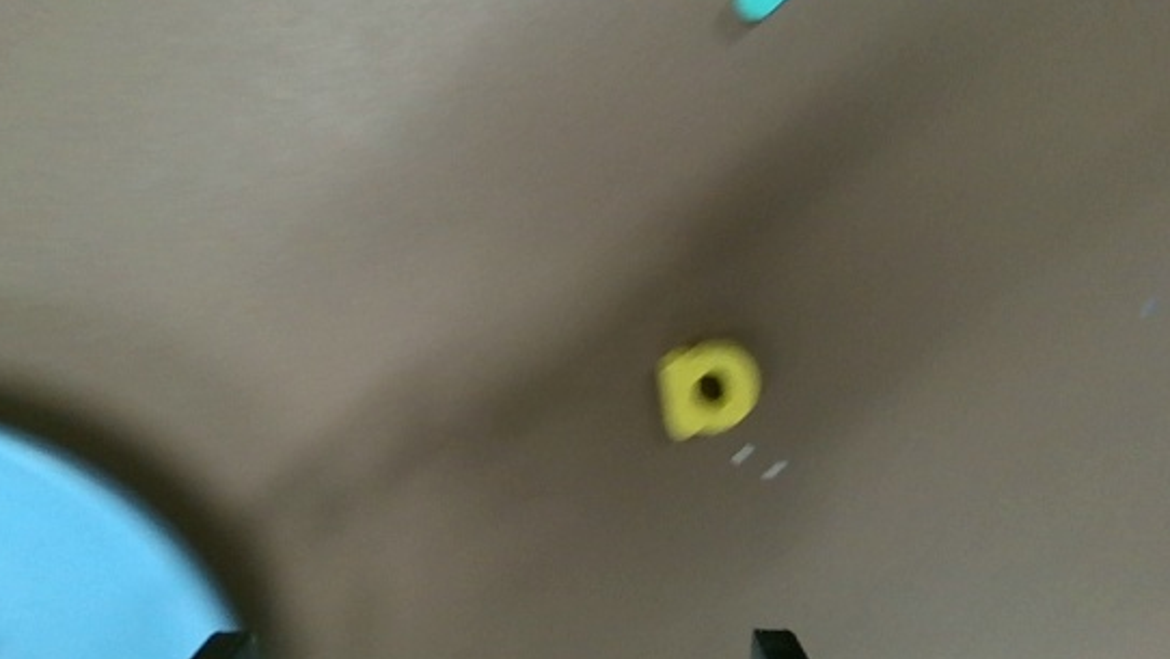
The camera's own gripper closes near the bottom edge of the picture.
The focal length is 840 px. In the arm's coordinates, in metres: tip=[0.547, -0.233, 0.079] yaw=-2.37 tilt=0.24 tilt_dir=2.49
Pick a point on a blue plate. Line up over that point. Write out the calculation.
Blue plate: pixel (31, 608)
Going straight down, the gripper lands at: (512, 452)
Offset right in the image: about -0.143 m
Offset up in the image: about -0.039 m
Image right, in the arm's axes = (cos(yaw), sin(yaw)) = (cos(-2.37), sin(-2.37)) = (-0.717, -0.697)
Image up, in the arm's axes = (-sin(yaw), cos(yaw)) = (0.697, -0.717)
Move = offset right * image right + offset up * image up = -0.143 * (-0.717, -0.697) + (-0.039) * (0.697, -0.717) = (0.075, 0.128) m
Target = tip + move = (0.547, -0.233) + (0.075, 0.128) = (0.622, -0.105) m
Length of the move = sqrt(0.075^2 + 0.128^2) = 0.148 m
Lined up to begin with (within 0.02 m)? 0.148 >= 0.02, so no
